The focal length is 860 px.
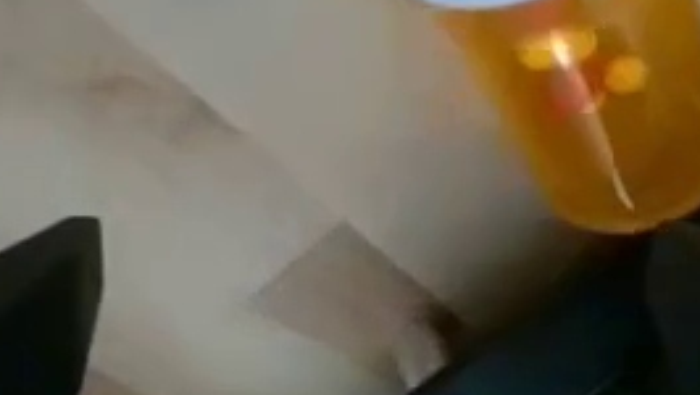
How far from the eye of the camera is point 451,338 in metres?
0.219

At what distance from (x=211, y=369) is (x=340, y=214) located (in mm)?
53

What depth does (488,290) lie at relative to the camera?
0.213 m

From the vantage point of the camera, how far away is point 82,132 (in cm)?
16.5

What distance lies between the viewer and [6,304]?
0.079 m

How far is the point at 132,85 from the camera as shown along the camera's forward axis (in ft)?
0.530

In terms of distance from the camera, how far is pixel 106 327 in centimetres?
19.5

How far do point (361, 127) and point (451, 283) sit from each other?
51 millimetres

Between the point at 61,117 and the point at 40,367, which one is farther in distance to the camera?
the point at 61,117

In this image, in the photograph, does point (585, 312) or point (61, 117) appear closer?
point (61, 117)

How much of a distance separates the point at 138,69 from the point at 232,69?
0.018 meters

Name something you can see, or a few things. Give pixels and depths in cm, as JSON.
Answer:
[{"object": "orange pill bottle", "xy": [575, 25], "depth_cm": 12.7}]

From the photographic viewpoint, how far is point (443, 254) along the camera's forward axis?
20.3 cm

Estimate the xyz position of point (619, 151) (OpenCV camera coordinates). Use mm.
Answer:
(45, -8, 145)

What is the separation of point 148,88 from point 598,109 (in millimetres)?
82

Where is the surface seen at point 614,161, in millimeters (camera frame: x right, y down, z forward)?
(44, -6, 147)

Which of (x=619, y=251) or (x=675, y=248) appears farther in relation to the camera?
(x=619, y=251)

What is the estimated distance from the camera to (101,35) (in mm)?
154
